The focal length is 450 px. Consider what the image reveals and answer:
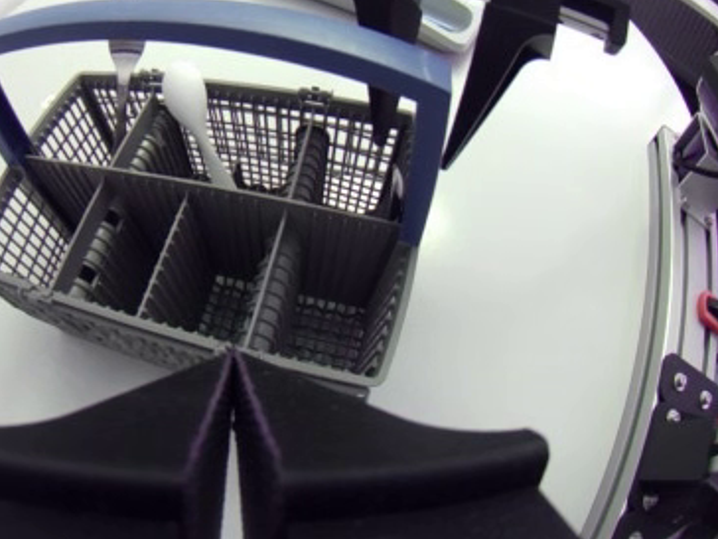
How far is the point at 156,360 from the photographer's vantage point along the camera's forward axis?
9.94 inches

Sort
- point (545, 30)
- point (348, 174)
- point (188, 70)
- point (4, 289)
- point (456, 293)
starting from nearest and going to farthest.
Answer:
point (545, 30) < point (4, 289) < point (188, 70) < point (348, 174) < point (456, 293)

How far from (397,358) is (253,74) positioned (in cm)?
29.7

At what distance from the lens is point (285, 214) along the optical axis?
0.212 meters

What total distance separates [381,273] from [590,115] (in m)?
0.373

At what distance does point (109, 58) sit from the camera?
39.5 centimetres

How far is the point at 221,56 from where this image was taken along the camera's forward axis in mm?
409

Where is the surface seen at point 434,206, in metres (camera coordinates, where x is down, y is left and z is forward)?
(-0.049, -0.063, 0.358)

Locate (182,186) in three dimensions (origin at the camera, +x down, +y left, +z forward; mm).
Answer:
(-42, 87, 207)

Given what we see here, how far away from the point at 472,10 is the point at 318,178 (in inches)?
13.88

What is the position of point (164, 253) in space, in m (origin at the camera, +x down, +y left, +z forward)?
(-0.007, 0.093, 0.200)

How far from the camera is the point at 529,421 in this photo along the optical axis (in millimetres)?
295

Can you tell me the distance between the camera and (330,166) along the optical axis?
26.5 cm

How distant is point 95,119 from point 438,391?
11.64 inches

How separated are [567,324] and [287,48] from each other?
0.304m

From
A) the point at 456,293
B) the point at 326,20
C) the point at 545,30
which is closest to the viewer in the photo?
the point at 326,20

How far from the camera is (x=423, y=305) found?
32.1 cm

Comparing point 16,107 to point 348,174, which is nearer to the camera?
point 348,174

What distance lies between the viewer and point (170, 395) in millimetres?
70

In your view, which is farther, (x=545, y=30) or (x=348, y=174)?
(x=348, y=174)

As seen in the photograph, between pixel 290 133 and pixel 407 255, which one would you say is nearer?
pixel 407 255

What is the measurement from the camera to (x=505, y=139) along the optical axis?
0.404m

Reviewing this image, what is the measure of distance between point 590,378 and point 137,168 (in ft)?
1.167
